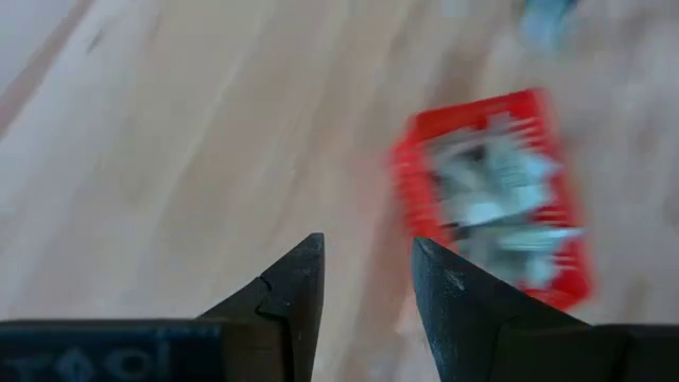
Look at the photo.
**Question:** Depth reading at pixel (633, 205)?
**Answer:** 35.1 cm

**Question:** Which of the two, pixel (275, 71) or pixel (83, 287), is further from the camera?
**Answer:** Pixel (275, 71)

**Question:** Is pixel (106, 37) less than 30 cm away from where the picture was taken? Write 1 for yes and 0 for no.
**Answer:** 1

**Question:** Distance from camera to pixel (160, 44): does it exceed 10 cm? Write 1 for yes and 0 for no.
**Answer:** 1

**Question:** Looking at this photo, what's the depth of pixel (241, 27)?
**Answer:** 23.3 cm

**Question:** Camera distance of pixel (193, 128)?
**Answer:** 21.7 cm

